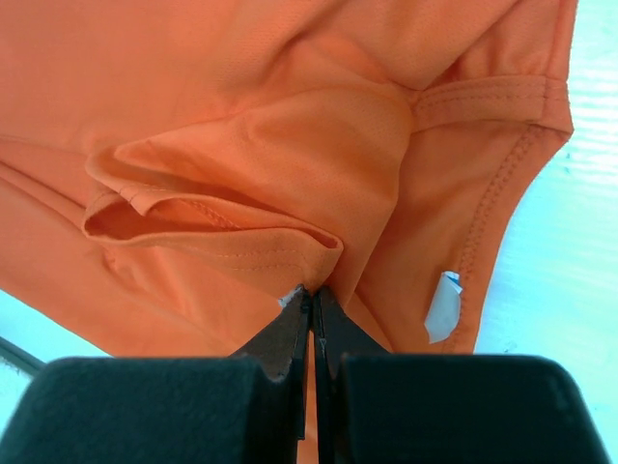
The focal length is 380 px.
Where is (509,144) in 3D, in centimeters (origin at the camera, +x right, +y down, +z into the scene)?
(7.4, -3.4, 14.4)

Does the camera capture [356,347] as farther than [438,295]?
No

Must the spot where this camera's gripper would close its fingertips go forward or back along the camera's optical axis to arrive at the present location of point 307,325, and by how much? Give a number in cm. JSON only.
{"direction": "back", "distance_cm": 4.3}

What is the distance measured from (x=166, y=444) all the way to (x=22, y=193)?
32.2 cm

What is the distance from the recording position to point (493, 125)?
14.6cm

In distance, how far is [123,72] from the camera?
0.684 ft

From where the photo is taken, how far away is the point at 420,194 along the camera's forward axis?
163 mm

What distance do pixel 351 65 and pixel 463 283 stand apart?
0.10 m

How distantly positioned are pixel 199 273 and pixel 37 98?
15.3 cm

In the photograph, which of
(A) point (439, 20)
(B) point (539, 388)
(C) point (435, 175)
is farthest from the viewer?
(C) point (435, 175)

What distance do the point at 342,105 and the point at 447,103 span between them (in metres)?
0.04

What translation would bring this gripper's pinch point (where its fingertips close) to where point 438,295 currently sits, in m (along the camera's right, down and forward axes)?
(0.056, 0.002, 0.016)

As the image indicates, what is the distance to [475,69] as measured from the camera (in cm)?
14.4

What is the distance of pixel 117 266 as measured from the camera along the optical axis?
24.3 cm

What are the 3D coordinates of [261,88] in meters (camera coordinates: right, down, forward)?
(-0.023, -0.066, 0.172)

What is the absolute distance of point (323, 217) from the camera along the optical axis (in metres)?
0.14

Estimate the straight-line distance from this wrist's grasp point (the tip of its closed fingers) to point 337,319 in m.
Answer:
0.04

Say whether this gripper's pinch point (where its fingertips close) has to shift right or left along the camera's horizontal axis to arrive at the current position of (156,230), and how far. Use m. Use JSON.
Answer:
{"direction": "left", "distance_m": 0.070}

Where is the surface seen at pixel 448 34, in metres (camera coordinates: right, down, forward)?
(0.049, -0.073, 0.138)

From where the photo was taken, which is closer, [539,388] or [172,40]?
[539,388]

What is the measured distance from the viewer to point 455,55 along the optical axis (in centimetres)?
14.1

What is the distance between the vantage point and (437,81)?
0.15 meters

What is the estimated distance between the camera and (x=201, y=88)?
18.6cm

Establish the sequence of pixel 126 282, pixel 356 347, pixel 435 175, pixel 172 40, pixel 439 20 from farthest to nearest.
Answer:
pixel 126 282, pixel 172 40, pixel 435 175, pixel 439 20, pixel 356 347

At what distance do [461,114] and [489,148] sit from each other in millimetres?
17

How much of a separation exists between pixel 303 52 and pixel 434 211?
8.5cm
